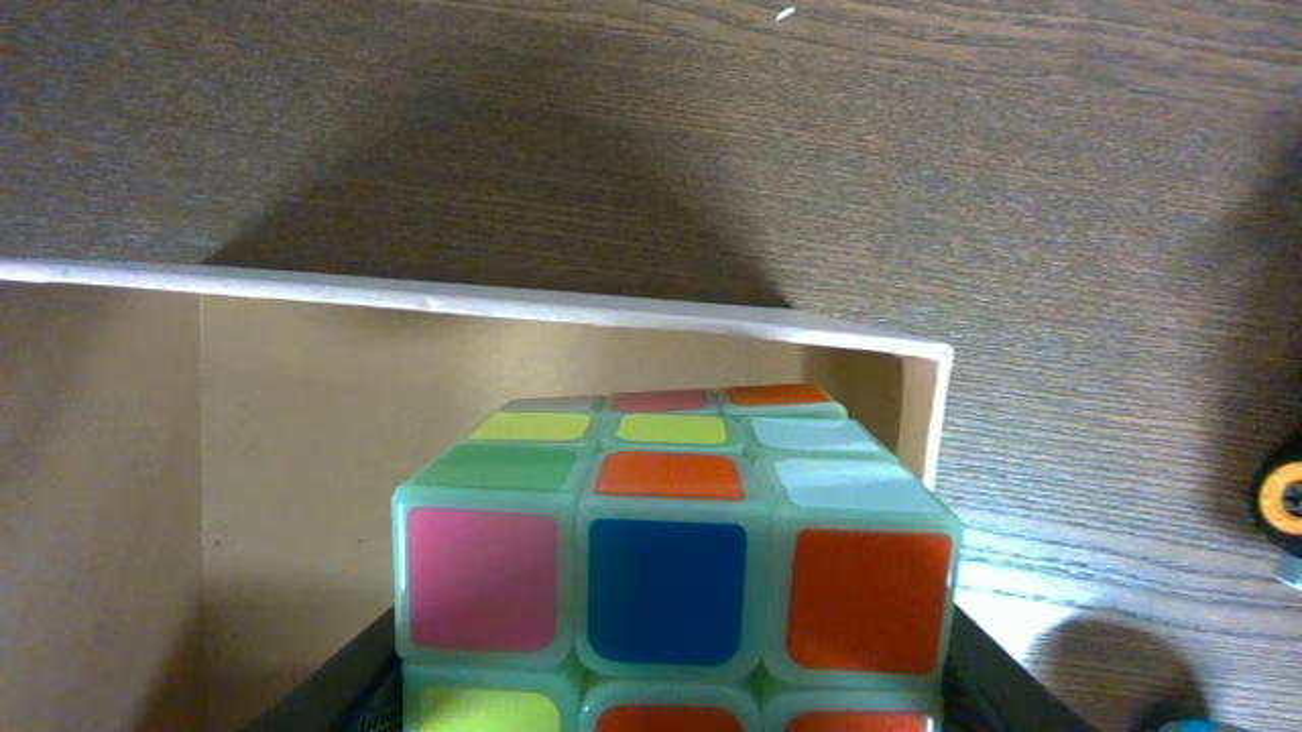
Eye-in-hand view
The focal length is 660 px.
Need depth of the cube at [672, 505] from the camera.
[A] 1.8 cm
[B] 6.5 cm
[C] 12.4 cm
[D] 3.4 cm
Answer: B
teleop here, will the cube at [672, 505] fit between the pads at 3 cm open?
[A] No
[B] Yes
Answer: B
